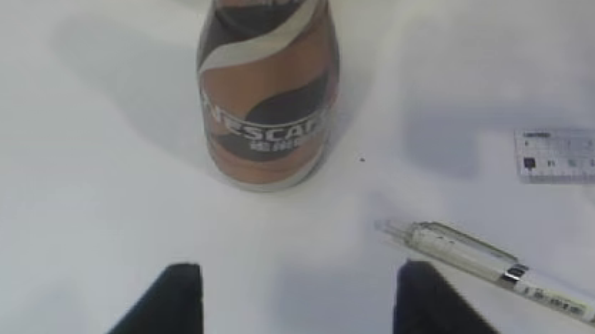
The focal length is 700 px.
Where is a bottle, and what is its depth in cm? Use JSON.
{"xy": [267, 54], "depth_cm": 24.0}
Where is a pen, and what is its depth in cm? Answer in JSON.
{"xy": [433, 240], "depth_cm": 31.1}
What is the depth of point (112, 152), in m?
0.336
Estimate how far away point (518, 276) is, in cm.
30.4
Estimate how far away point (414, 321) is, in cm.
10.4
